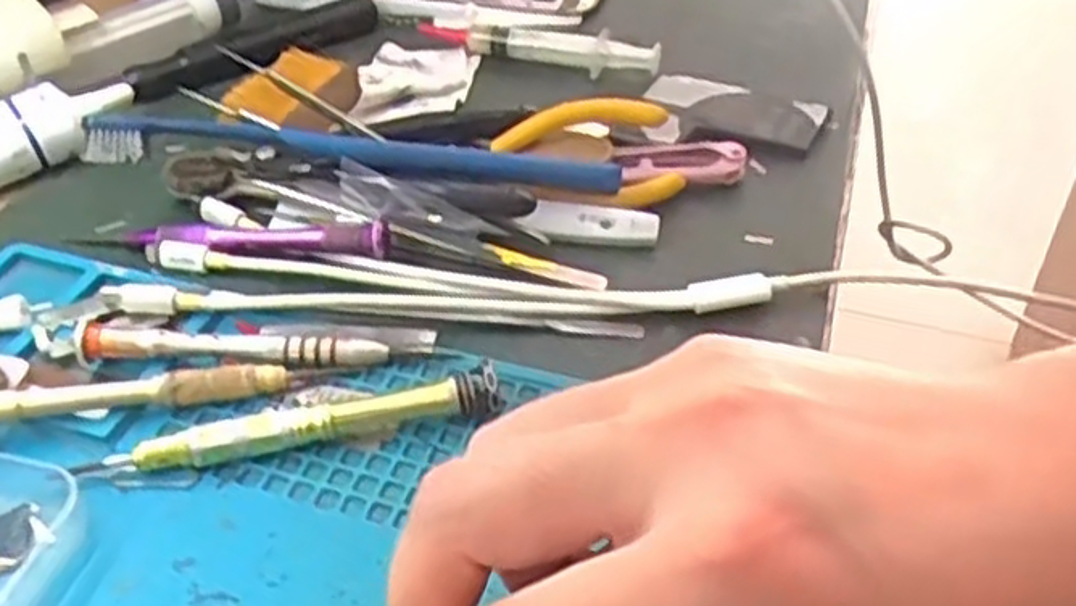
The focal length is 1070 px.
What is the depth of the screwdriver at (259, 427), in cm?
30.5
